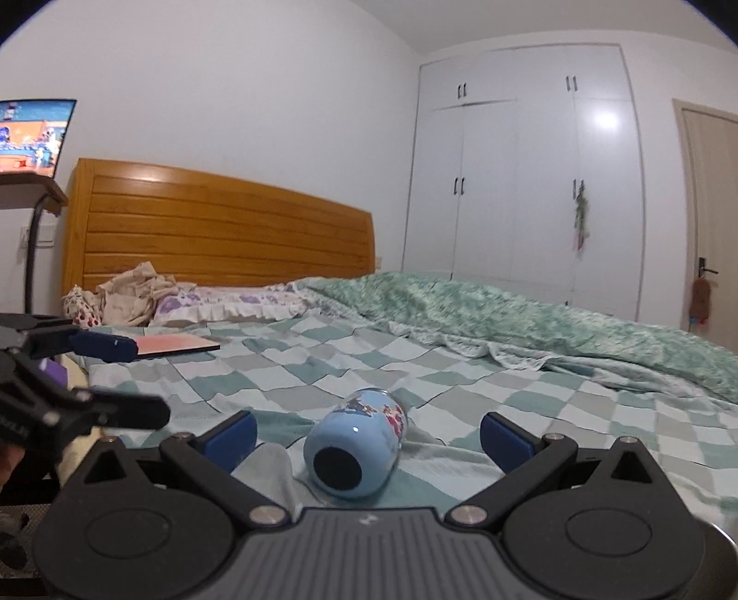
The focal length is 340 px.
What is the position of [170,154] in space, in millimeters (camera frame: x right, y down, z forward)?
(-920, -819, 1216)

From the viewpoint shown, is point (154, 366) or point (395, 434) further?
point (154, 366)

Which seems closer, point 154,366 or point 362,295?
point 154,366

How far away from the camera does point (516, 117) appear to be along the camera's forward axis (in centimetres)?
192.1

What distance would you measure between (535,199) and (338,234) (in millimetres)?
1292

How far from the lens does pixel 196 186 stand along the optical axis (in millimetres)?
1284

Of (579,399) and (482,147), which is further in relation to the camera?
(482,147)

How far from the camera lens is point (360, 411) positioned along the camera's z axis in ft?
1.048

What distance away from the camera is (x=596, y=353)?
78.2 centimetres

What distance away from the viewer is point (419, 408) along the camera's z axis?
1.748 ft

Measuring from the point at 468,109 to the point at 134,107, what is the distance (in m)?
2.242

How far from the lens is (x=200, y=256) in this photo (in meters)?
1.348

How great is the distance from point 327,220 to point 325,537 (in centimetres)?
198.9

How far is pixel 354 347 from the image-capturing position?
90.1 cm

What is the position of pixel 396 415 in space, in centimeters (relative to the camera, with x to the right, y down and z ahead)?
(2.6, 8.5, 35.2)

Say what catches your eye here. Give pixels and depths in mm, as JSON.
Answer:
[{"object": "pink flat book", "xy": [178, 343], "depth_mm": 725}, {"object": "wooden headboard", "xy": [222, 239], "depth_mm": 1417}, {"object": "pillows", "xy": [230, 299], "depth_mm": 1064}]

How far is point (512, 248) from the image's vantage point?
6.805 ft

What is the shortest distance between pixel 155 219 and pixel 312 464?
1348 mm
